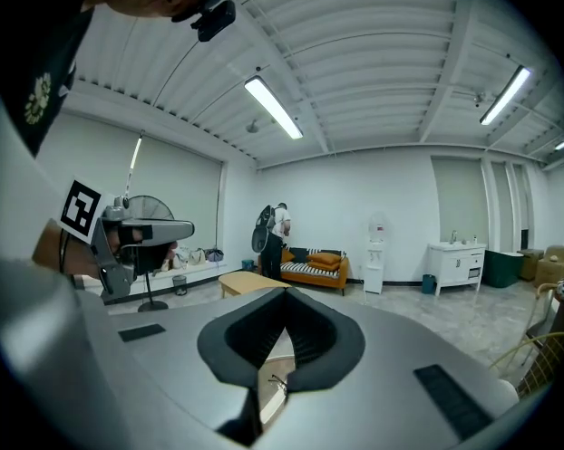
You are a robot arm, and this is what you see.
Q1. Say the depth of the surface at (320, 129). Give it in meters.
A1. 2.10 meters.

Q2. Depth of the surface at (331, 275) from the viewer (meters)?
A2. Looks like 2.13 meters.

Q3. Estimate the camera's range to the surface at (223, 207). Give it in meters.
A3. 2.88 meters, roughly.

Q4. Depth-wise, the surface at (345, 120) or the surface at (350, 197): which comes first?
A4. The surface at (345, 120) is closer.

